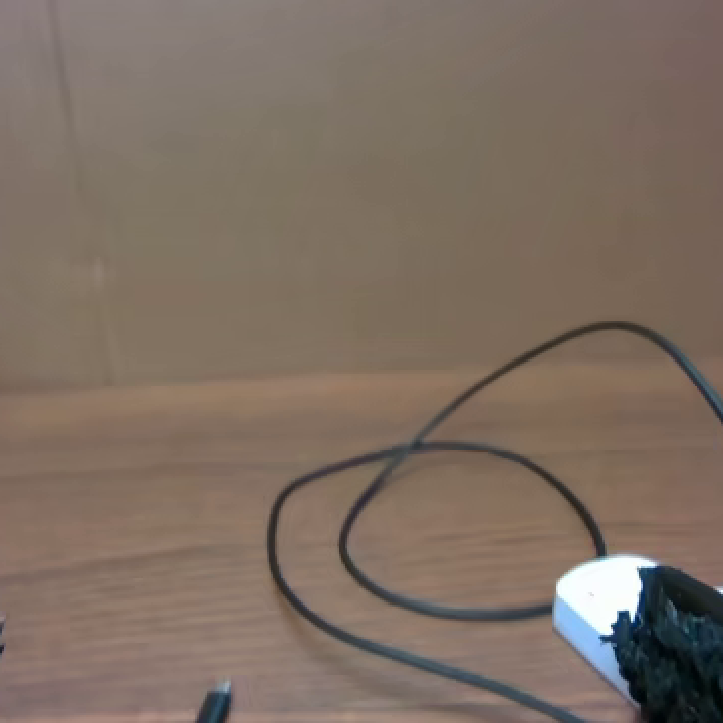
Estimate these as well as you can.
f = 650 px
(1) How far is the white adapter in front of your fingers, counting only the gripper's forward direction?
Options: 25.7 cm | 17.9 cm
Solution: 17.9 cm
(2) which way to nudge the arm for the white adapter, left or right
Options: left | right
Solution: right
